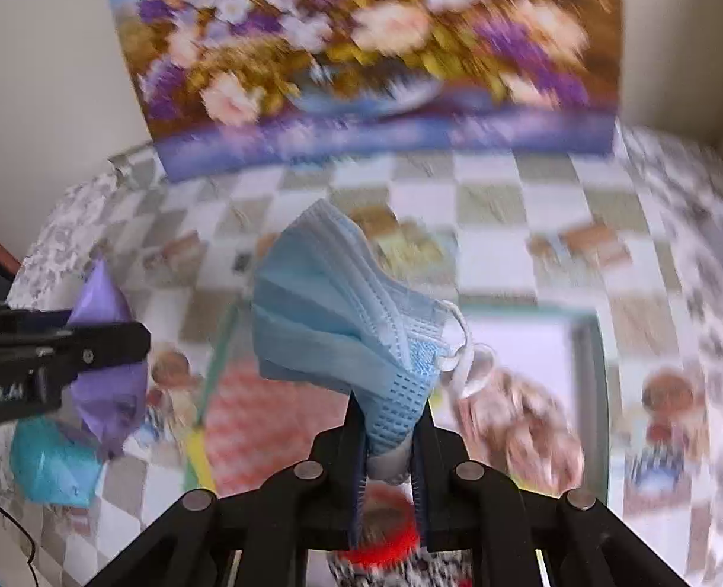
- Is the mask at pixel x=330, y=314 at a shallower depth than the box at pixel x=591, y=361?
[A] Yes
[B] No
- [A] Yes
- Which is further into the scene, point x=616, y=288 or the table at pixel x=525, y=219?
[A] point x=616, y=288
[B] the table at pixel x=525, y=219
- [B] the table at pixel x=525, y=219
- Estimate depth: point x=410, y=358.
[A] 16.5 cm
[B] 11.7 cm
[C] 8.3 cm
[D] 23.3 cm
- [B] 11.7 cm
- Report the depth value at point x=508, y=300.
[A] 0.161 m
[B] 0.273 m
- [B] 0.273 m
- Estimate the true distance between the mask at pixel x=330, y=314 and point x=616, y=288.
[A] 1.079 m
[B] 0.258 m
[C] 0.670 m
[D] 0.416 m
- [B] 0.258 m
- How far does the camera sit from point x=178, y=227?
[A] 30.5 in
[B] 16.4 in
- [B] 16.4 in
